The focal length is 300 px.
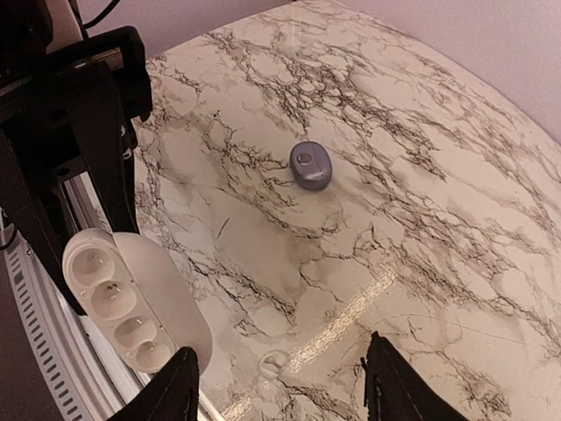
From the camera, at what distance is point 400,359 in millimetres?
78

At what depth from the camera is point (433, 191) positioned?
1.156 ft

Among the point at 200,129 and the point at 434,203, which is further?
the point at 200,129

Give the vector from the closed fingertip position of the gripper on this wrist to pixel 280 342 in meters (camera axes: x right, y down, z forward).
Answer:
(0.006, 0.077, 0.178)

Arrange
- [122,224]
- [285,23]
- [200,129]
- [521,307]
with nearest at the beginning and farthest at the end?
[122,224]
[521,307]
[200,129]
[285,23]

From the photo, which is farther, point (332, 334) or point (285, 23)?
point (285, 23)

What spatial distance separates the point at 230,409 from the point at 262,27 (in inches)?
26.04

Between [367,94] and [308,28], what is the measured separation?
24.2 cm

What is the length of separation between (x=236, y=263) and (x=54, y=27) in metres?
0.27

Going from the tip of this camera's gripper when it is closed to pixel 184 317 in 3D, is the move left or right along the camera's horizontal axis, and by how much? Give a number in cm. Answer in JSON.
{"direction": "left", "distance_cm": 3.1}

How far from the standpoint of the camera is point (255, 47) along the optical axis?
1.715 ft

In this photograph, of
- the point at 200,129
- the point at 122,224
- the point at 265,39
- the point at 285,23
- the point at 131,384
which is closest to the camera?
the point at 122,224

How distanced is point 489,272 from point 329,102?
0.33m

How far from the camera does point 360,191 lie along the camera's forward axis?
354 millimetres

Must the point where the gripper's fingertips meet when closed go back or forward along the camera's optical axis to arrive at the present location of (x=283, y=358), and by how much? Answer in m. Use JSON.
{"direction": "forward", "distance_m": 0.170}

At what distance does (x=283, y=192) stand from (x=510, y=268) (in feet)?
1.01

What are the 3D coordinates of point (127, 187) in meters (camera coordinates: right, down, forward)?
(-0.056, -0.008, 0.106)

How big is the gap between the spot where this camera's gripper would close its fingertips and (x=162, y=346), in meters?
0.05

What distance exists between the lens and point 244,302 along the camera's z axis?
11.52 inches

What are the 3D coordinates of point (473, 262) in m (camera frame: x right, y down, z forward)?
(0.238, 0.064, 0.302)

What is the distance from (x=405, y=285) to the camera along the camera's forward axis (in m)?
0.29

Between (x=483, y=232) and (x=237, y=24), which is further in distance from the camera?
(x=237, y=24)

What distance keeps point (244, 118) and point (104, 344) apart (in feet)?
1.12

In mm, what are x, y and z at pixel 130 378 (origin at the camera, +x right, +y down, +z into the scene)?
(-145, 172, 251)

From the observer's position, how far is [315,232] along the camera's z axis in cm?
32.9

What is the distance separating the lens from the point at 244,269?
0.31 meters

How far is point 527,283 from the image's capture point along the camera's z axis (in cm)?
28.2
